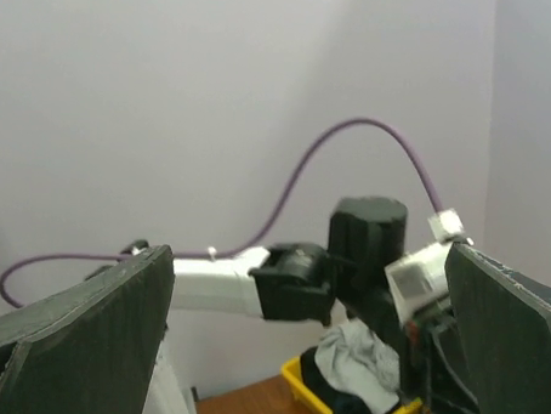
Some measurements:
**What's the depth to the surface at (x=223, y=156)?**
88.1 cm, roughly.

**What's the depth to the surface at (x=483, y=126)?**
102.8 cm, roughly.

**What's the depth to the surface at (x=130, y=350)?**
11.8 cm, roughly.

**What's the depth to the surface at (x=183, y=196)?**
88.6 cm, roughly.

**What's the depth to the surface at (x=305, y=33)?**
85.0 cm, roughly.

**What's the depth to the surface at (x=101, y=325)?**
10.2 cm, roughly.

